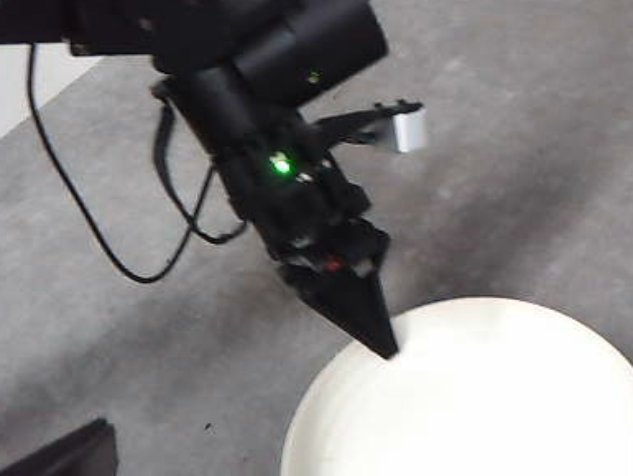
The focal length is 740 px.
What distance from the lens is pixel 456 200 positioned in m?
0.605

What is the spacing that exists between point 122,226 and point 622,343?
1.474 feet

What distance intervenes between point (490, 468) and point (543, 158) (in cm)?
29.0

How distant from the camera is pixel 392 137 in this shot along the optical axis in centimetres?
42.8

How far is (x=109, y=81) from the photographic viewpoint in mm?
883

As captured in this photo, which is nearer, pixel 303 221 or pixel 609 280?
pixel 303 221

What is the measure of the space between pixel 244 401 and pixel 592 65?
43.3 cm

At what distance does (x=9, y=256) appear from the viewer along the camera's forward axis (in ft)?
2.360

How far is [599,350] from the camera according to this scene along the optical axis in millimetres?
403

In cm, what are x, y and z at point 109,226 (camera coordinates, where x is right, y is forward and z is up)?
(-18.9, 70.7, 1.0)

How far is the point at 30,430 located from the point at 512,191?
41.4 cm

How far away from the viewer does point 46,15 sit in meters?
0.322

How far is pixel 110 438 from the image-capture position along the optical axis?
0.409ft

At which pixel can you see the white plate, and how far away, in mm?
(484,471), 419 mm

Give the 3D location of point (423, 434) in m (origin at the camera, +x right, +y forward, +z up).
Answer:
(0.064, 0.441, -0.119)

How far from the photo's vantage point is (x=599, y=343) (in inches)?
15.85

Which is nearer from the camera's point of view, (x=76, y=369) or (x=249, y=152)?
(x=249, y=152)

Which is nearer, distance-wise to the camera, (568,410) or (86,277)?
(568,410)
